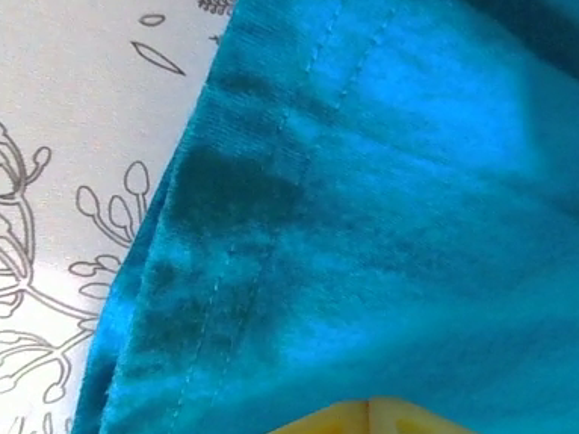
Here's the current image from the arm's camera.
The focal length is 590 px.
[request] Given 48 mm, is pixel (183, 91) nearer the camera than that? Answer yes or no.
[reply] No
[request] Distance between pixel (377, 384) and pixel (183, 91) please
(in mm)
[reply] Roughly 68 mm in a straight line.
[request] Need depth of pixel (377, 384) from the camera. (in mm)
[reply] Approximately 119 mm.
